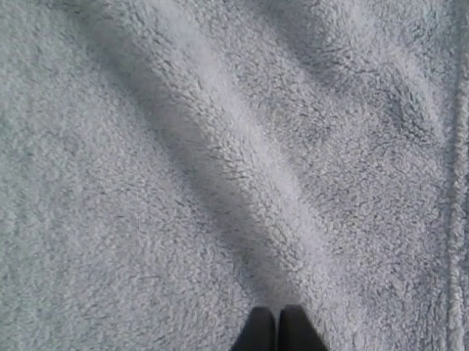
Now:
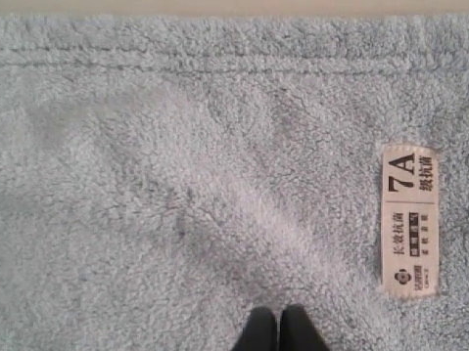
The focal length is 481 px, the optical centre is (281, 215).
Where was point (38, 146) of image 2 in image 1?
out of view
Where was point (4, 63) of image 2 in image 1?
out of view
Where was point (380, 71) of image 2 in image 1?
out of view
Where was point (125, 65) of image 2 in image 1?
out of view
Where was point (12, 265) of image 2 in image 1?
out of view
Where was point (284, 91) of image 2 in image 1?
out of view
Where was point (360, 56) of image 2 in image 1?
out of view
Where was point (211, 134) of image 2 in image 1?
out of view
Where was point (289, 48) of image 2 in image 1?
out of view
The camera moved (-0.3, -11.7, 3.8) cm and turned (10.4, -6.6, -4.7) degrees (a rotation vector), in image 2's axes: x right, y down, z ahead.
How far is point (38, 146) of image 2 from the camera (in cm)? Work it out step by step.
Match in image 1: out of view, so can't triangulate
Depth ≈ 19.7 cm
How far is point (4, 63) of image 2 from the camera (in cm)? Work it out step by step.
Match in image 1: out of view, so can't triangulate
Depth ≈ 20.7 cm
